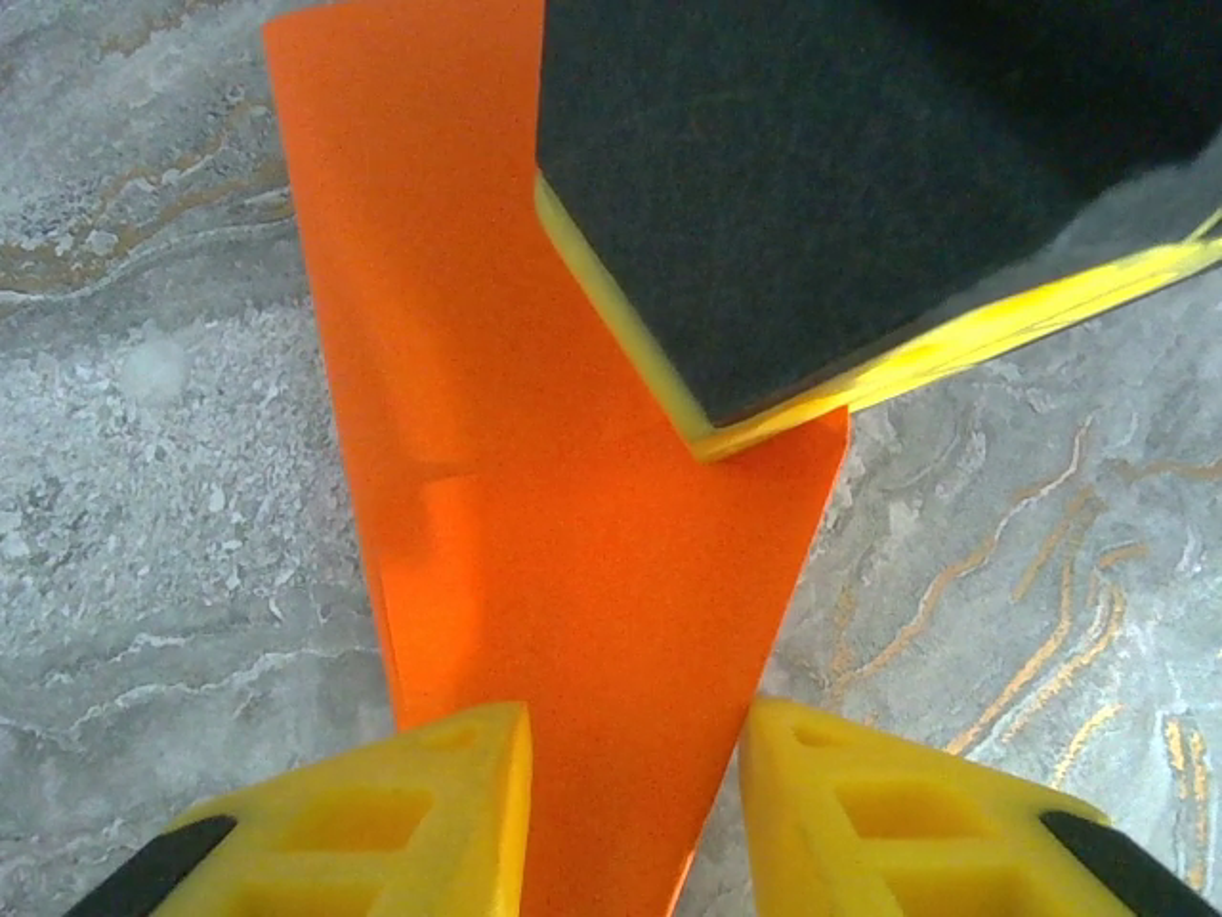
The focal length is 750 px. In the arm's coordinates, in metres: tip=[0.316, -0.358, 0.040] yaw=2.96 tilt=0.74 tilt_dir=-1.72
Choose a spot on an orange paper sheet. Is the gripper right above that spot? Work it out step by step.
Orange paper sheet: at (596, 577)
Where the gripper would land: (635, 733)
Gap right in the picture ~ -0.005 m
Gap up in the picture ~ 0.023 m
Picture right, in the arm's axes = (cos(yaw), sin(yaw)) = (cos(2.96), sin(2.96)) = (-0.984, 0.181)
Picture up, in the arm's axes = (-sin(yaw), cos(yaw)) = (-0.181, -0.984)
Move = gap right * picture right + gap up * picture up = -0.005 * (-0.984, 0.181) + 0.023 * (-0.181, -0.984) = (0.001, -0.024) m
Goal = tip + move = (0.316, -0.358) + (0.001, -0.024) = (0.317, -0.382) m
Length of the move = sqrt(0.001**2 + (-0.024)**2) = 0.024 m
Lined up (within 0.02 m)? 0.024 >= 0.02, so no
